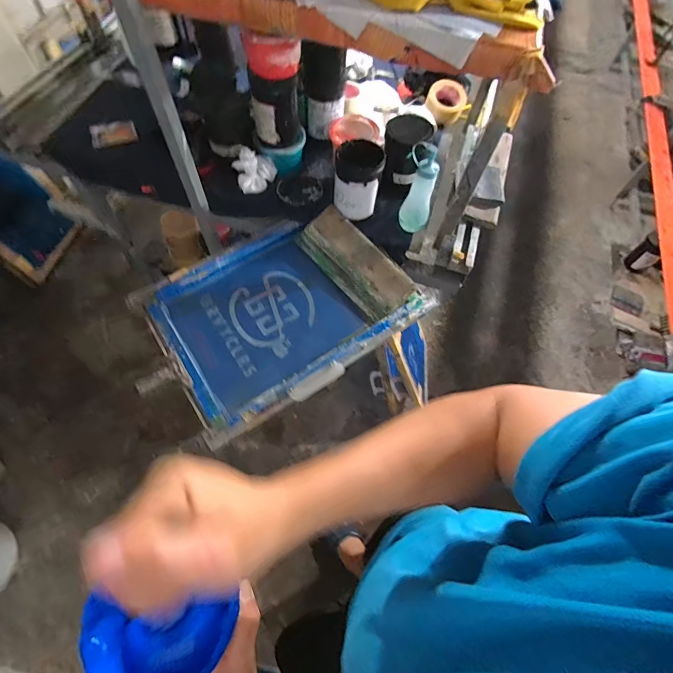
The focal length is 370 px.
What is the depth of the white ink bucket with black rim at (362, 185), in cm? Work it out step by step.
Edges: (361, 139), (358, 221)
Physical size ~ 19.1 cm
Apparent size = sqrt((361 - 358)**2 + (221 - 139)**2) = 82 px
Depth = focal length * physical size / apparent size = 370 * 19.1 / 82 = 86.2 cm
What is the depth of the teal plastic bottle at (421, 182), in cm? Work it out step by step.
Edges: (430, 142), (410, 233)
Physical size ~ 20.7 cm
Apparent size = sqrt((430 - 410)**2 + (233 - 142)**2) = 93 px
Depth = focal length * physical size / apparent size = 370 * 20.7 / 93 = 82.4 cm
